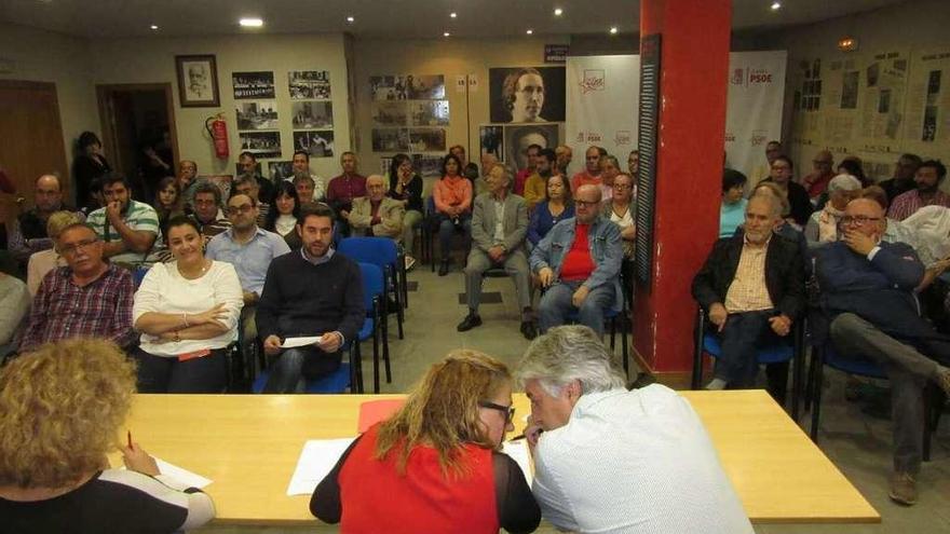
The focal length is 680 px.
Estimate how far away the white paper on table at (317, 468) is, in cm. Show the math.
Edges: (287, 495), (355, 438)
Physical size ~ 25.5 cm
Size in pixels = sqrt((355 - 287)**2 + (495 - 438)**2) = 89 px
Distance = focal length * physical size / size in pixels = 680 * 25.5 / 89 = 194.8 cm
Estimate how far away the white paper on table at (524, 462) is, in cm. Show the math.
Edges: (503, 442), (532, 480)
Physical size ~ 14.0 cm
Size in pixels = sqrt((532 - 503)**2 + (480 - 442)**2) = 48 px
Distance = focal length * physical size / size in pixels = 680 * 14.0 / 48 = 198.3 cm
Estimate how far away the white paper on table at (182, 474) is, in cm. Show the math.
Edges: (154, 459), (211, 483)
Physical size ~ 17.2 cm
Size in pixels = sqrt((211 - 154)**2 + (483 - 459)**2) = 62 px
Distance = focal length * physical size / size in pixels = 680 * 17.2 / 62 = 188.6 cm
